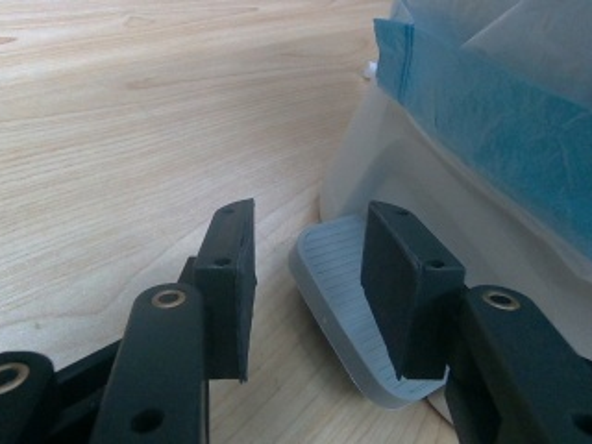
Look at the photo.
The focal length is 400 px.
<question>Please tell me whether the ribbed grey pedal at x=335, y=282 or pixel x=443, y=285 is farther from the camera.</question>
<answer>The ribbed grey pedal at x=335, y=282.</answer>
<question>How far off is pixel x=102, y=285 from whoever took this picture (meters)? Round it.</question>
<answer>I'd say 0.14 m.</answer>
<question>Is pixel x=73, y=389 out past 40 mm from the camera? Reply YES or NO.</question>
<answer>YES</answer>
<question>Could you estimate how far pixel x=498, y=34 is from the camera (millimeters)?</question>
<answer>Somewhere near 87 mm.</answer>
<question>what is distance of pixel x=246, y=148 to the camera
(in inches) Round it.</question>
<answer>Roughly 8 in.</answer>
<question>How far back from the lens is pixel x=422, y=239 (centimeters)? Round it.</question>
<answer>It's roughly 9 cm from the lens.</answer>
